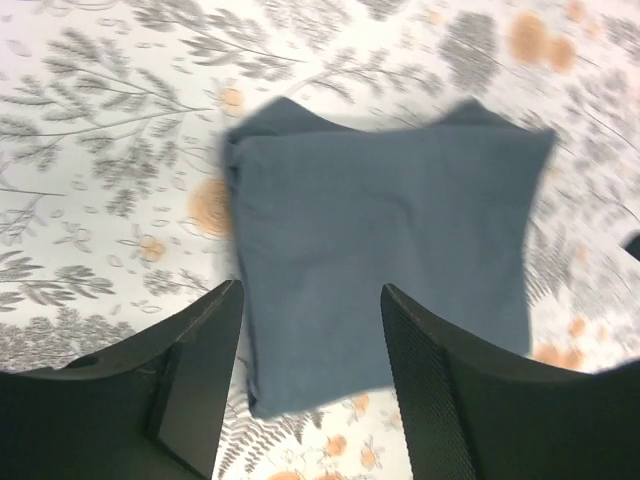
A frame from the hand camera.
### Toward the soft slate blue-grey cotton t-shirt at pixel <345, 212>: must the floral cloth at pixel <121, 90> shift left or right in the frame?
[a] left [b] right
[b]

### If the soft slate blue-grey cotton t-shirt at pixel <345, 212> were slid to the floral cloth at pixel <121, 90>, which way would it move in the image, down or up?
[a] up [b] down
[a]

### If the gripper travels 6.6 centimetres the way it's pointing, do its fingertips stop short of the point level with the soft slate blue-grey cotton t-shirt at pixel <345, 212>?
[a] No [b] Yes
[b]

